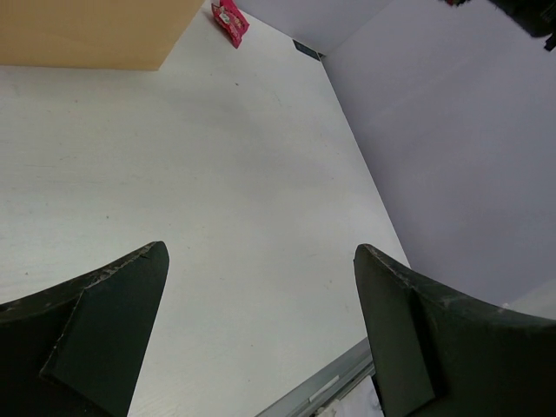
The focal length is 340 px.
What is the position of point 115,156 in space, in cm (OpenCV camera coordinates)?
(-17.4, -6.1, 37.8)

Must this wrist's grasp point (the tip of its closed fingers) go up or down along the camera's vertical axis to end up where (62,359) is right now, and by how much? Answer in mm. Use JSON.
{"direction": "down", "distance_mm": 17}

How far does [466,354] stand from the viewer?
63mm

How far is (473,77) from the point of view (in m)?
0.749

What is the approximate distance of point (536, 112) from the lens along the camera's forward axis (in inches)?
26.93

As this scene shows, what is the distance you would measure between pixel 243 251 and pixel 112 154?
199 mm

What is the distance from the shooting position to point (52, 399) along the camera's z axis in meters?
0.076

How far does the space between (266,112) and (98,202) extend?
37.2cm

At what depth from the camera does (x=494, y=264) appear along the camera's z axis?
748 mm

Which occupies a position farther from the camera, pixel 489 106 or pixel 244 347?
pixel 489 106

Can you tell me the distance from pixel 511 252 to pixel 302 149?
1.653ft

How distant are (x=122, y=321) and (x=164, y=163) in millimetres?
340

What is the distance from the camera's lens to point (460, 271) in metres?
0.791

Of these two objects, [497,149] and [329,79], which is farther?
[329,79]

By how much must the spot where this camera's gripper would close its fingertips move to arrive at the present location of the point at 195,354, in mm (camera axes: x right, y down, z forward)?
(-74, 131, 203)

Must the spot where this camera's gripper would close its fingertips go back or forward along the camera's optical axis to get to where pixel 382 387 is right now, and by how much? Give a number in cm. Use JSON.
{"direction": "back", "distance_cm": 3.8}

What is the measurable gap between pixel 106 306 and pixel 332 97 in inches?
34.21

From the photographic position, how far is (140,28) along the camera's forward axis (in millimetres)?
376

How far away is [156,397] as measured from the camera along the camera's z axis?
12.22 inches

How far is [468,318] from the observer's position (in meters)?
0.067

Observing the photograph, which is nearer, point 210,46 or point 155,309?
point 155,309

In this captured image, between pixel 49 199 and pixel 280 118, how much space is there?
0.441 meters

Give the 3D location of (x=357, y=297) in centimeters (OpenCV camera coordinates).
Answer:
(15.1, 15.1, 59.9)

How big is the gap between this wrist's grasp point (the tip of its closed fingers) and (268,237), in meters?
0.352

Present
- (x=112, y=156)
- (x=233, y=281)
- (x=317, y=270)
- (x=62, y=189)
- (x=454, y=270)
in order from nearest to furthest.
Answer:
(x=62, y=189)
(x=112, y=156)
(x=233, y=281)
(x=317, y=270)
(x=454, y=270)

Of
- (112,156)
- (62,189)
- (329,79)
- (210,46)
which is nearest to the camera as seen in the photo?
(62,189)

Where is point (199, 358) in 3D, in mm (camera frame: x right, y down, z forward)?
(-75, 153, 354)
